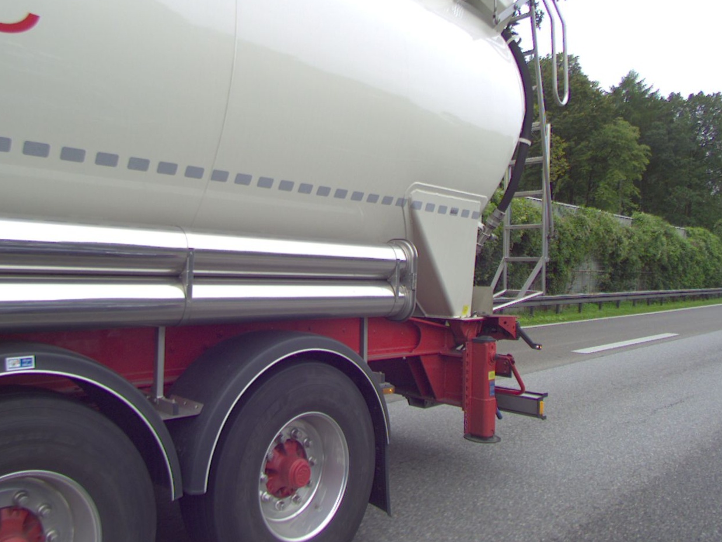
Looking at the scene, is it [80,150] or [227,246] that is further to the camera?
[227,246]

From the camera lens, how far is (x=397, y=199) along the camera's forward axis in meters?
3.38

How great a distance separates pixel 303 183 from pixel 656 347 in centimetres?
1191

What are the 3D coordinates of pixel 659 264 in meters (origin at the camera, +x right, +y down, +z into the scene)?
(15.94, -0.31, 34.04)

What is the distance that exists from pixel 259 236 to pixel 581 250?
24920 millimetres

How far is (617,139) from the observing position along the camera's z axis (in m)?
53.3

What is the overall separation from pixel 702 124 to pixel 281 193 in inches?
3354

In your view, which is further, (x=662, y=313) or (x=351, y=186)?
(x=662, y=313)

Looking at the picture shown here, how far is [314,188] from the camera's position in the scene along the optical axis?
113 inches

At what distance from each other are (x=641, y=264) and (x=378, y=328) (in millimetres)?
29568

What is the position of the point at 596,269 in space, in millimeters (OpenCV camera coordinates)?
(10632, -66, 28398)

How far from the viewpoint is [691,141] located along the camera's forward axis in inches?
2884

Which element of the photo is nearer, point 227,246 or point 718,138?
point 227,246

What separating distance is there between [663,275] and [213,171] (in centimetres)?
3738

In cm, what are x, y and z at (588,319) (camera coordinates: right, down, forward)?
(724, 150, 1996)

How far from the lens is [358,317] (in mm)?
3448

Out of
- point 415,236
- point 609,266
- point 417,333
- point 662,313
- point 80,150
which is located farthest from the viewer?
point 609,266

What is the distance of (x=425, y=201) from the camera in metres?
3.55

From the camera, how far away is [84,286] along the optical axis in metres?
3.80

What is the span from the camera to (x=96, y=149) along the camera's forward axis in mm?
2036

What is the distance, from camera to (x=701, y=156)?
7726 cm

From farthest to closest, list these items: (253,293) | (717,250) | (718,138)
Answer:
1. (718,138)
2. (717,250)
3. (253,293)

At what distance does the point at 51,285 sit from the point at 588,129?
5843cm
